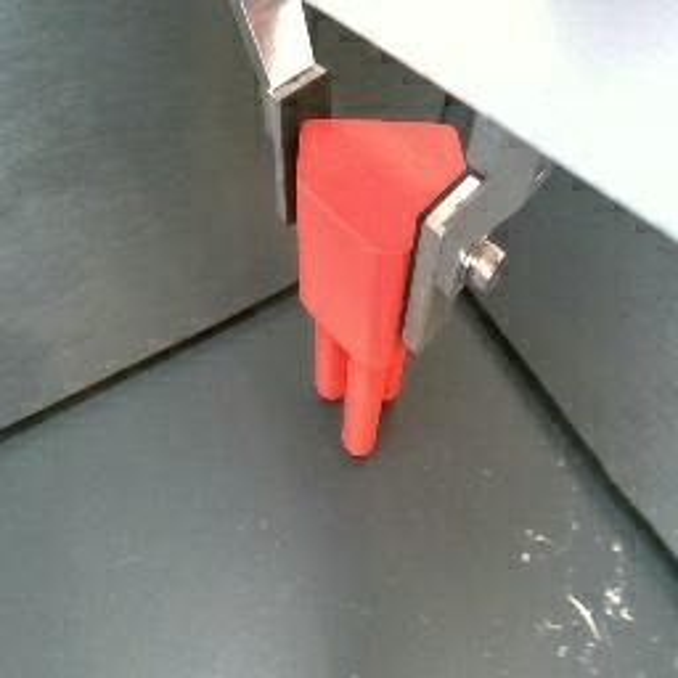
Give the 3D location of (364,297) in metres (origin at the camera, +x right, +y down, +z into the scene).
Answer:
(0.010, -0.010, 0.130)

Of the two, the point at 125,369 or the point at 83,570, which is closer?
the point at 83,570

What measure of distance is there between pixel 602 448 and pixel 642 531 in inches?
1.20

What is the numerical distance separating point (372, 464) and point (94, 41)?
7.92 inches

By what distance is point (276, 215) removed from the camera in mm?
234

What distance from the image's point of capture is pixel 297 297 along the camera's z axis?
24.9 cm

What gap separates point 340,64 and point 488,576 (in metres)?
0.21

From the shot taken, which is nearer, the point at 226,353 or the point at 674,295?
the point at 674,295

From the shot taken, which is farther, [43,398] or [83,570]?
[43,398]

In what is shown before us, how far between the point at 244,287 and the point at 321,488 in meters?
0.10

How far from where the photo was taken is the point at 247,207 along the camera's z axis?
0.748ft

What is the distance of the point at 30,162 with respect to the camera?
19.1 centimetres

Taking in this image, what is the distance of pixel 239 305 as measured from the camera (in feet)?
0.76

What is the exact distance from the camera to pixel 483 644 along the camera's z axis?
0.16m

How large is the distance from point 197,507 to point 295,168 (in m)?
0.12

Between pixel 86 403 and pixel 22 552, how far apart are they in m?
0.06

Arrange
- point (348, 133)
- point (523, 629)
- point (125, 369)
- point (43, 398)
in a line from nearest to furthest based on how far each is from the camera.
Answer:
point (348, 133) → point (523, 629) → point (43, 398) → point (125, 369)

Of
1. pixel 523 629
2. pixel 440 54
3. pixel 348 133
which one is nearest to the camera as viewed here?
pixel 440 54

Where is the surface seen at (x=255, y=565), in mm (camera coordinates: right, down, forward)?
(-32, 72, 176)

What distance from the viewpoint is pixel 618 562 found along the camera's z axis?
17.7 centimetres

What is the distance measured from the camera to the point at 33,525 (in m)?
0.18

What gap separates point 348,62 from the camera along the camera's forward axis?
0.24 metres

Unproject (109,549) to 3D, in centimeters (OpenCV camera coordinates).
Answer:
(-9.6, 6.8, 17.9)
